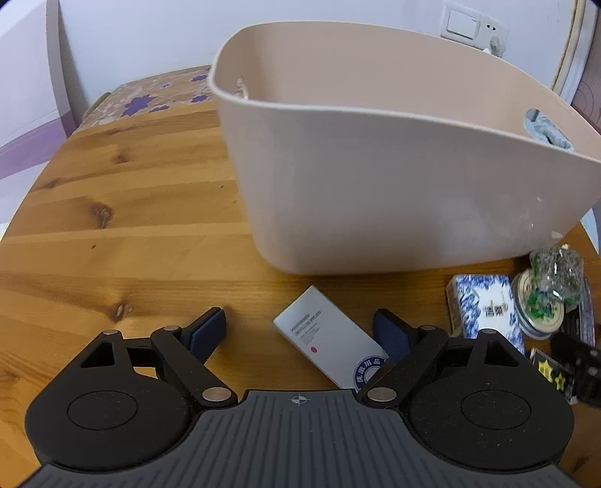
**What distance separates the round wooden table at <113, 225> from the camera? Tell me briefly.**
Estimated at 20.4 centimeters.

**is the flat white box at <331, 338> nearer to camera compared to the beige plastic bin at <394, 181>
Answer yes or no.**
no

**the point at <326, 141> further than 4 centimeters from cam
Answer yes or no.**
yes

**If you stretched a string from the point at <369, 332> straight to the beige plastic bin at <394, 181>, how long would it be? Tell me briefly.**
Estimated: 9.7 centimeters.

